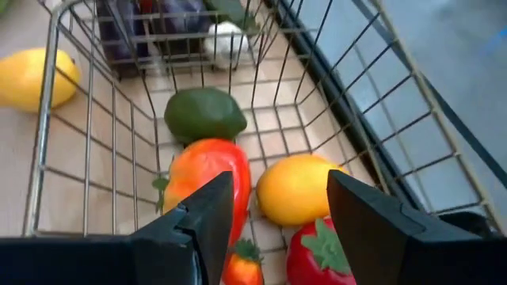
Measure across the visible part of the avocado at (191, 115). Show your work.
True size: about 7.1 cm
Edges: (164, 119), (241, 110)
Size in the image = sqrt((241 - 164)^2 + (119 - 110)^2) = 78 px
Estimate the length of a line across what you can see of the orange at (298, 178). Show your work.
True size: about 6.2 cm
Edges: (284, 225), (307, 154)
Size in the image = sqrt((307 - 284)^2 + (225 - 154)^2) = 75 px
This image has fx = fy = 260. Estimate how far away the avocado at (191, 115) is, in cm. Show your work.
Distance from the camera = focal length * true size / size in the image = 260 * 7.1 / 78 = 23.7 cm
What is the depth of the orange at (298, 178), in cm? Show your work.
Distance from the camera = focal length * true size / size in the image = 260 * 6.2 / 75 = 21.5 cm
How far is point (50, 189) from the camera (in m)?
0.224
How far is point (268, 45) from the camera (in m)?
0.326
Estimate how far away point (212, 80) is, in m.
0.295
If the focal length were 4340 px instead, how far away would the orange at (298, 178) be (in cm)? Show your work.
Distance from the camera = focal length * true size / size in the image = 4340 * 6.2 / 75 = 358.8 cm
